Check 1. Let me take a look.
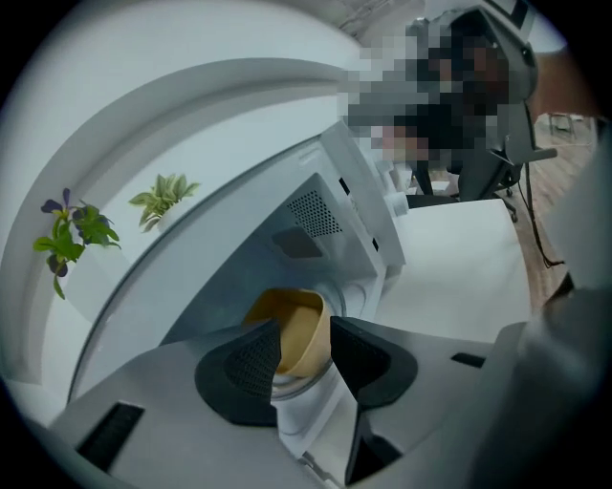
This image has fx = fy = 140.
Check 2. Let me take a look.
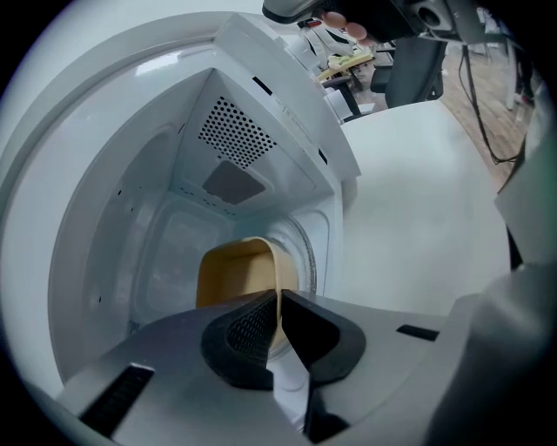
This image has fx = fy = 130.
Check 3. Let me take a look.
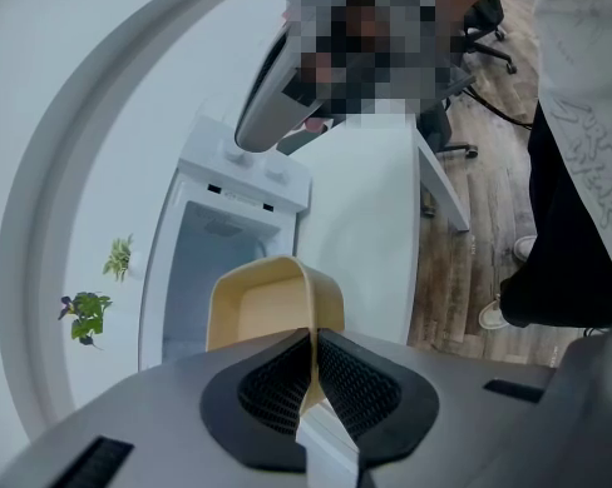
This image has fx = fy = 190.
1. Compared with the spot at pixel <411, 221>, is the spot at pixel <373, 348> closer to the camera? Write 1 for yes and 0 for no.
1
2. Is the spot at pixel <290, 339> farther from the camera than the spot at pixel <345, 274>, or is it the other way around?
I'd go with the spot at pixel <345, 274>.
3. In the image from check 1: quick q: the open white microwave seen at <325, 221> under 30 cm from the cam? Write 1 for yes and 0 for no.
1
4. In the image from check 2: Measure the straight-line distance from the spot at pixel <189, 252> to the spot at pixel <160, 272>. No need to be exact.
Estimated: 7 cm.
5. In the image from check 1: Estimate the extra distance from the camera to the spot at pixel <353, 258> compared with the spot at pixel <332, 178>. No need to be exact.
Depth difference is 6 cm.
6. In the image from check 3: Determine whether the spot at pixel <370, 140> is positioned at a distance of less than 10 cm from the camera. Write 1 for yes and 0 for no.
0
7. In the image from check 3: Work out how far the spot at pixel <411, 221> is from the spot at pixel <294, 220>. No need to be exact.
Estimated: 23 cm.
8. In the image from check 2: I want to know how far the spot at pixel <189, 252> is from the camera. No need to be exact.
It's about 24 cm away.
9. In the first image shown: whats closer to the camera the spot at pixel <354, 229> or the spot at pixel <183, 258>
The spot at pixel <183, 258> is closer to the camera.
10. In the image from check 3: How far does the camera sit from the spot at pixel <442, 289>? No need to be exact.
About 74 cm from the camera.
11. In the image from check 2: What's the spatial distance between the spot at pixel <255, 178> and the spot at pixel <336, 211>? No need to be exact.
Just about 11 cm.
